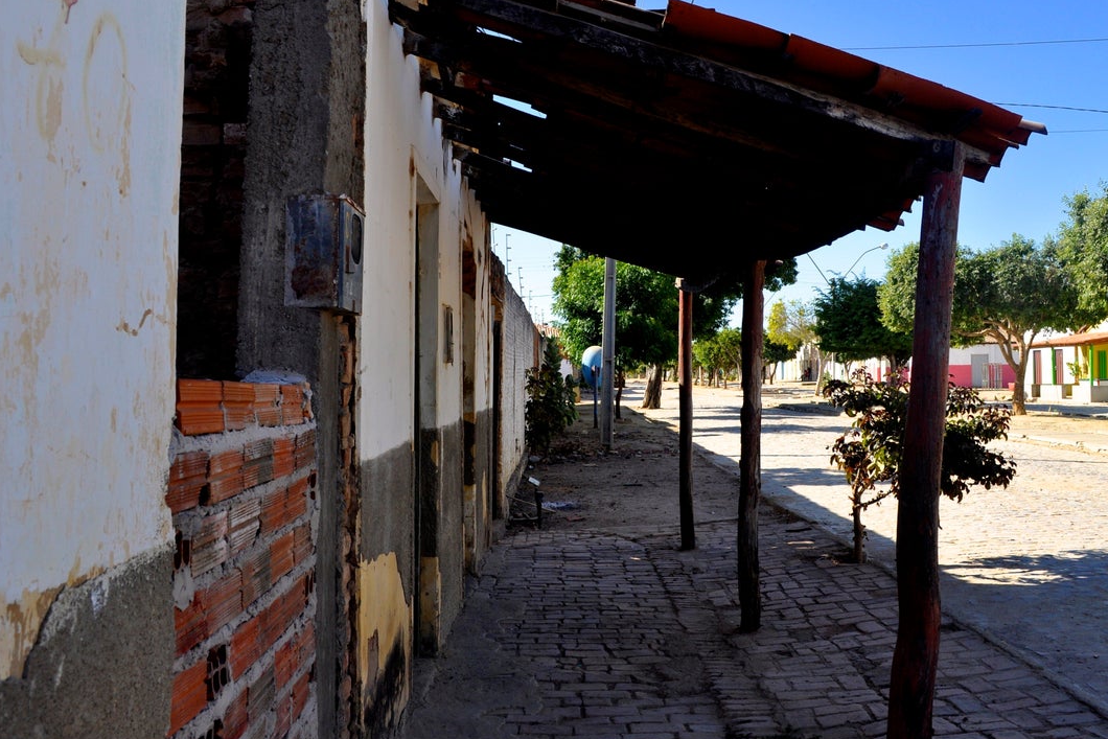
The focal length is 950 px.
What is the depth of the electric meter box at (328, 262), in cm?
303.5
